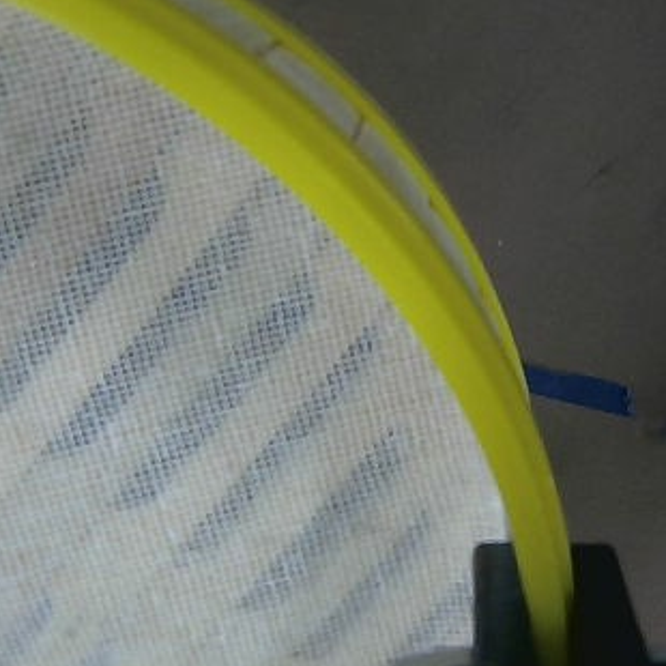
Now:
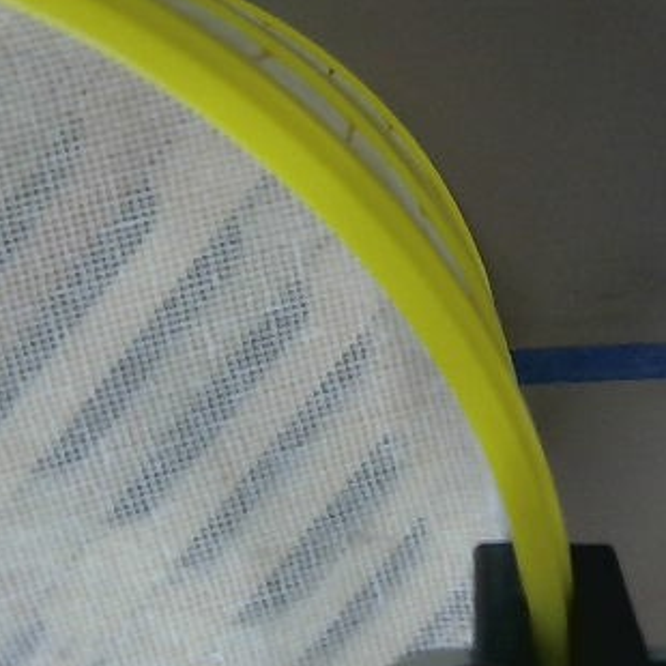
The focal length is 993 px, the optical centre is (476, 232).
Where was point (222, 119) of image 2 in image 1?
moved
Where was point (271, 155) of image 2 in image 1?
moved
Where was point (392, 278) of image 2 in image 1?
moved
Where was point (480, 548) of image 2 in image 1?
moved
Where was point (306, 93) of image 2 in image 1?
moved
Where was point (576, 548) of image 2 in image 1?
on the gripper
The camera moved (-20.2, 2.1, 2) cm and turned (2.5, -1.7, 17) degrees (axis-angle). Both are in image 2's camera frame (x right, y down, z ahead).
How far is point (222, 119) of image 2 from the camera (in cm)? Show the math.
Same point in image 1: it moved, so can't triangulate
Depth ≈ 11.2 cm
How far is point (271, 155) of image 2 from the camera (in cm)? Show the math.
Same point in image 1: it moved, so can't triangulate
Depth ≈ 11.3 cm
